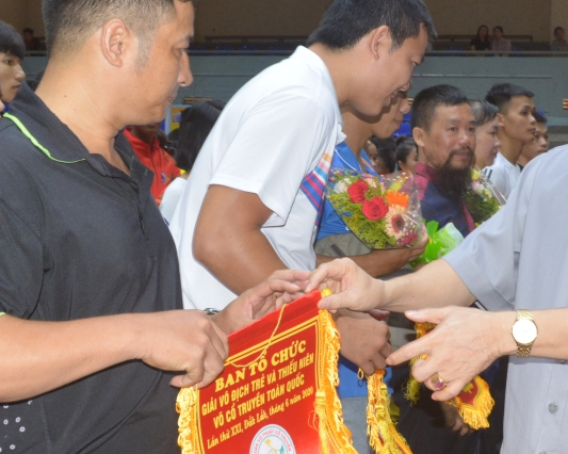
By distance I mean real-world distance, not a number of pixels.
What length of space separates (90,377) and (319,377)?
0.47m

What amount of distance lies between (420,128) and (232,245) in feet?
6.68

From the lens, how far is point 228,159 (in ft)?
6.41

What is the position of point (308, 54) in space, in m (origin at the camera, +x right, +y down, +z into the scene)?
(0.06, -0.39, 2.24)

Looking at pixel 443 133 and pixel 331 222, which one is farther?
pixel 443 133

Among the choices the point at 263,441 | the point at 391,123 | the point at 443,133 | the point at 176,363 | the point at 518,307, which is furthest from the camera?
the point at 443,133

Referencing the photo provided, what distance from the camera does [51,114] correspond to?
1368 mm

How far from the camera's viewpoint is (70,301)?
131 centimetres

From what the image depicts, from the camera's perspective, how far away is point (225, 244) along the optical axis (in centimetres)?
189

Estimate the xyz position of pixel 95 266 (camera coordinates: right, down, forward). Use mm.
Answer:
(-246, 53, 1310)

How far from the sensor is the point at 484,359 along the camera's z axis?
5.03 feet

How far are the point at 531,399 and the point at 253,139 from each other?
739mm

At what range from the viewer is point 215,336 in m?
1.32

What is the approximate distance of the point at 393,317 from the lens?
2683mm

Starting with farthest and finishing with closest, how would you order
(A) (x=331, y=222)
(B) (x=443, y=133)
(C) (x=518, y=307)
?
(B) (x=443, y=133) → (A) (x=331, y=222) → (C) (x=518, y=307)

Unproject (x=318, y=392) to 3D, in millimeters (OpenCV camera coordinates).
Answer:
(58, 282, 1670)

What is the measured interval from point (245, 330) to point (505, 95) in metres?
3.67

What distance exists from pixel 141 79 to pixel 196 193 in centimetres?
70

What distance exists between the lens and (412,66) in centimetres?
245

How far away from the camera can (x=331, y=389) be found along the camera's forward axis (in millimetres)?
1678

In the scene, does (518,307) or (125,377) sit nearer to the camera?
(125,377)

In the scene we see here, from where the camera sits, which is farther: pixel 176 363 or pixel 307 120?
pixel 307 120

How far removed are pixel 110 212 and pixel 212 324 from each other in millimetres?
204
